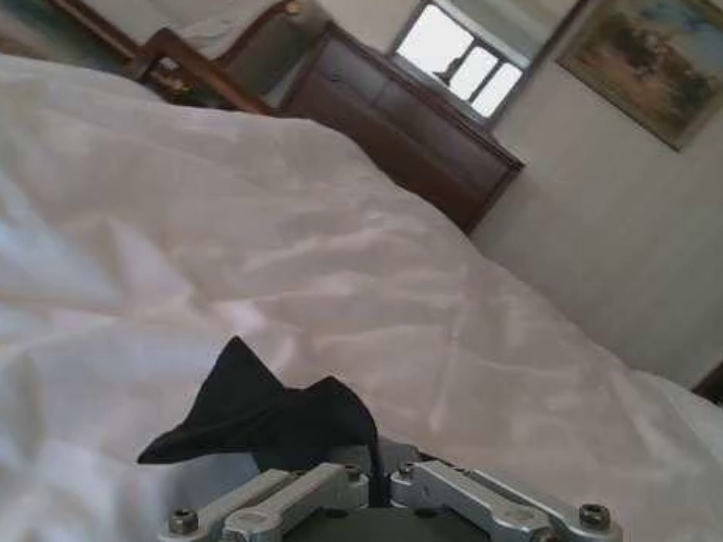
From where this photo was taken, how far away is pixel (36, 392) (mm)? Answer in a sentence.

The distance from the camera to pixel (36, 392) is 254 mm.

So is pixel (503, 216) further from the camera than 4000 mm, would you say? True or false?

False

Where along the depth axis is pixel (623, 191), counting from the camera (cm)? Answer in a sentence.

From the viewpoint of this photo, pixel (623, 191) is 334.8 cm away.

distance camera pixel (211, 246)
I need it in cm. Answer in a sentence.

Seen from the camera, pixel (211, 246) lies at a depth of 53.0 cm.

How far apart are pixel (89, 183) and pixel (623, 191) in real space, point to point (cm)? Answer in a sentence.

The distance from pixel (89, 183) to pixel (623, 191) is 332.8 cm.

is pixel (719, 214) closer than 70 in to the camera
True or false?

False

